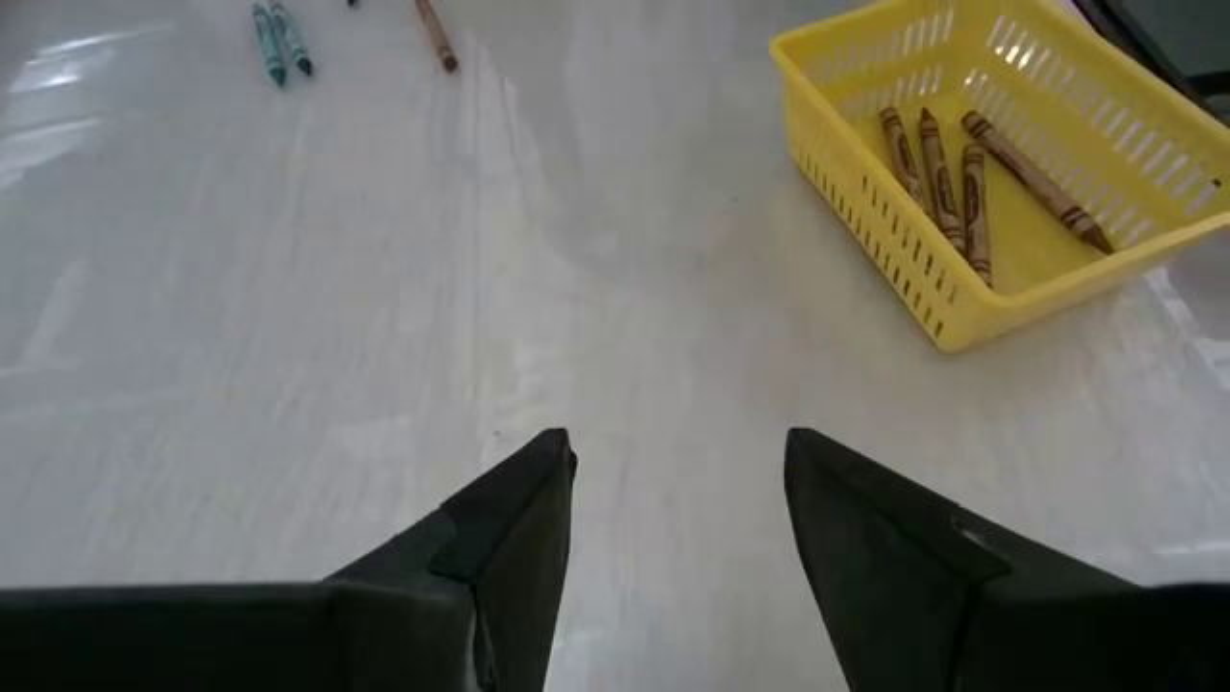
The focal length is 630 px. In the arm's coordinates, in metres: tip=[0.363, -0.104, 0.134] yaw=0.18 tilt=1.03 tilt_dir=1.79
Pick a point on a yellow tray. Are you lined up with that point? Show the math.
Yellow tray: at (1000, 173)
Going straight down, the gripper lands at: (681, 634)
Error right in the image ≈ 0.158 m
Error up in the image ≈ 0.185 m
Image right, in the arm's axes = (cos(yaw), sin(yaw)) = (cos(0.18), sin(0.18)) = (0.984, 0.179)
Image up, in the arm's axes = (-sin(yaw), cos(yaw)) = (-0.179, 0.984)
Move = error right * image right + error up * image up = 0.158 * (0.984, 0.179) + 0.185 * (-0.179, 0.984) = (0.122, 0.210) m
Goal = tip + move = (0.363, -0.104) + (0.122, 0.210) = (0.485, 0.106) m
Distance to move = sqrt(0.122^2 + 0.210^2) = 0.243 m
Lined up (within 0.02 m)? 0.243 >= 0.02, so no
